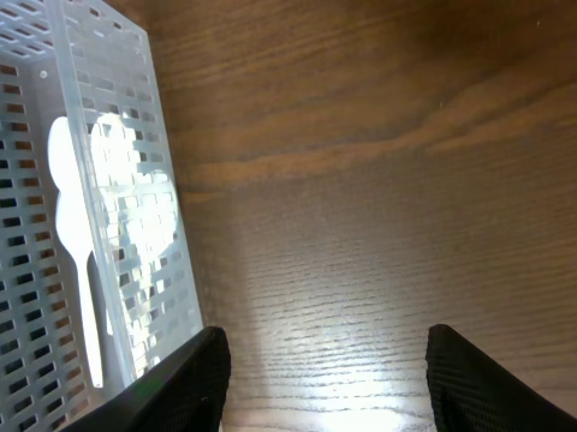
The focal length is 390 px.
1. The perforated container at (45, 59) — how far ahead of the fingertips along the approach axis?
233 millimeters ahead.
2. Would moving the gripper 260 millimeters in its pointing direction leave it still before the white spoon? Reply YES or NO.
NO.
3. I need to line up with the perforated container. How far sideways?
I'd say 205 millimeters to the left.
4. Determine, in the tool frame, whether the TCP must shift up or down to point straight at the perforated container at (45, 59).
Move the gripper up.
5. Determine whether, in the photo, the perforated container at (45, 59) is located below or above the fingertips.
In the photo, the perforated container at (45, 59) is above the fingertips.
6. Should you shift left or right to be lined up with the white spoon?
Left for the white spoon.
